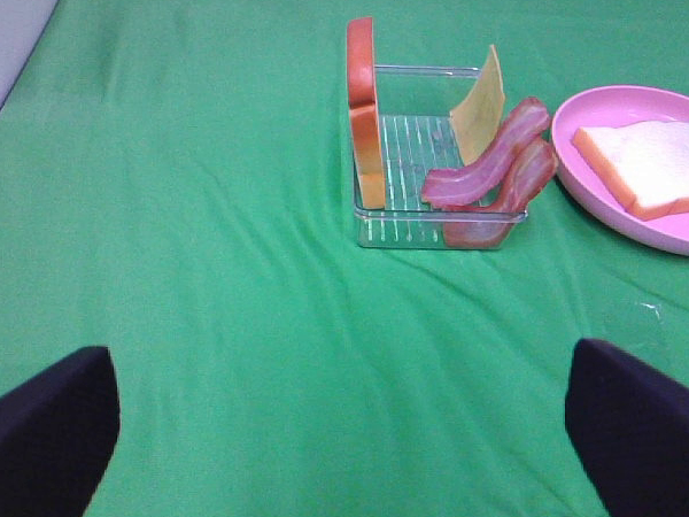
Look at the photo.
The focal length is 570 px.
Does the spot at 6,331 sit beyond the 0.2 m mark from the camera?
yes
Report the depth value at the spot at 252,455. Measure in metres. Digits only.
0.357
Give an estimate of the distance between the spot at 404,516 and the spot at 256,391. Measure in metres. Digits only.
0.120
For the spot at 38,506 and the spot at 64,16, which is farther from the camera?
spot at 64,16
